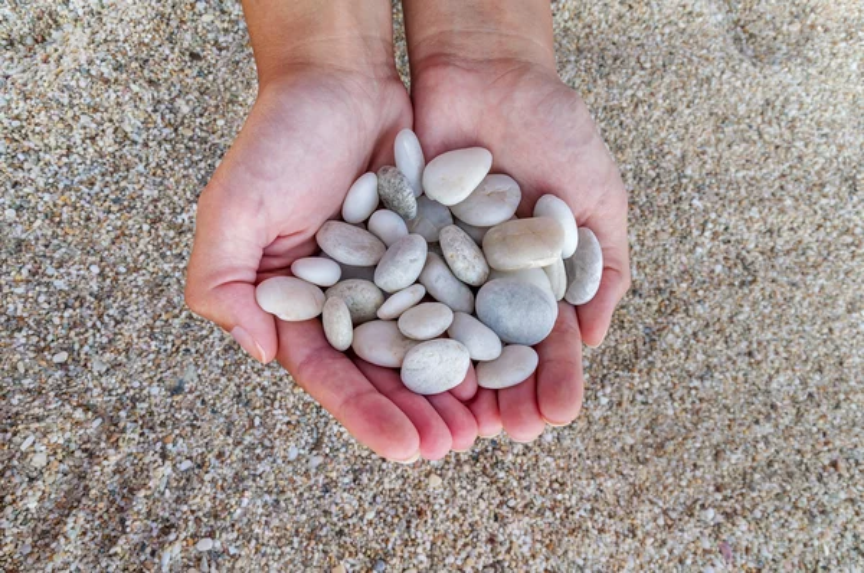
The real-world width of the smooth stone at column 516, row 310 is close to 3.3 centimetres.
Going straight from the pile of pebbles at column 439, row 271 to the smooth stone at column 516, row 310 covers 3.8 centimetres.
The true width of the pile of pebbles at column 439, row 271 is 14.5 centimetres.
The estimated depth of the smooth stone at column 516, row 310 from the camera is 41.7 centimetres.
